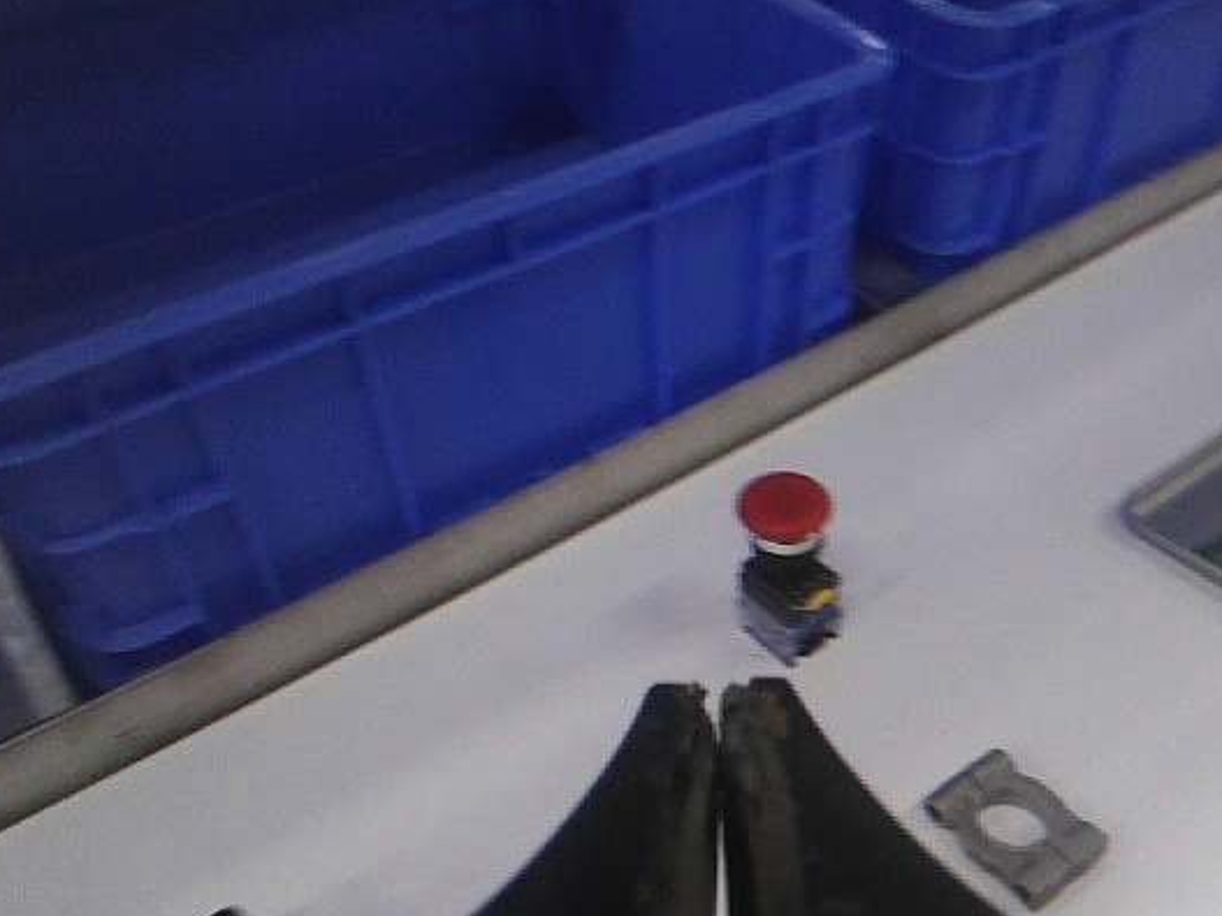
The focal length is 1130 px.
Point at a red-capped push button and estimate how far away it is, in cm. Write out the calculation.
Position in the image: (787, 509)
Opposite edges: (741, 498), (830, 516)
Size in the image = √((830 − 741)² + (516 − 498)²) = 91 px
Real size ≈ 3.5 cm
Depth = focal length × real size ÷ size in the image = 1130 × 3.5 ÷ 91 = 43.5 cm
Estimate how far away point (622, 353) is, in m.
0.525
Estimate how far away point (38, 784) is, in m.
0.447
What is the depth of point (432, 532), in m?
0.515
